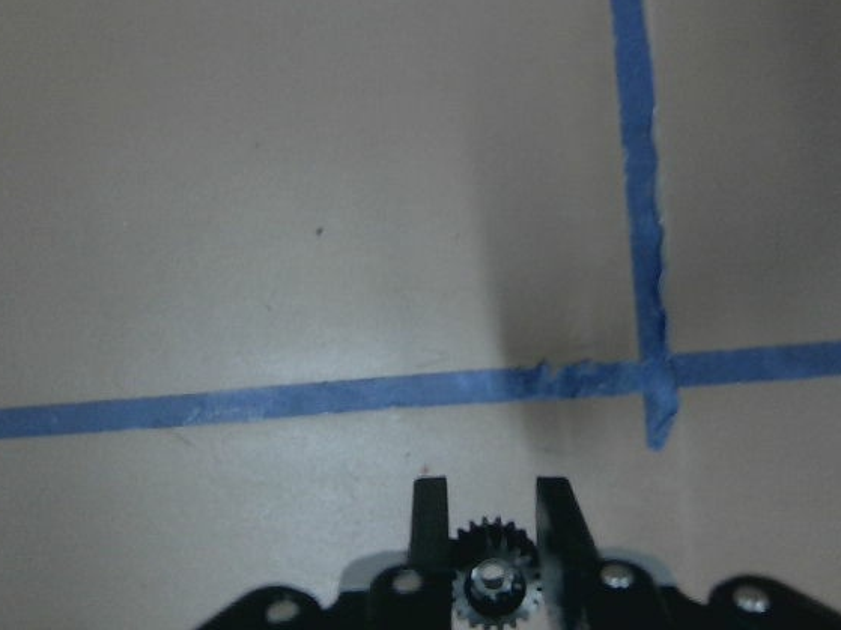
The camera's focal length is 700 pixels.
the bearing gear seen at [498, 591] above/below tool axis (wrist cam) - Down 0.008 m
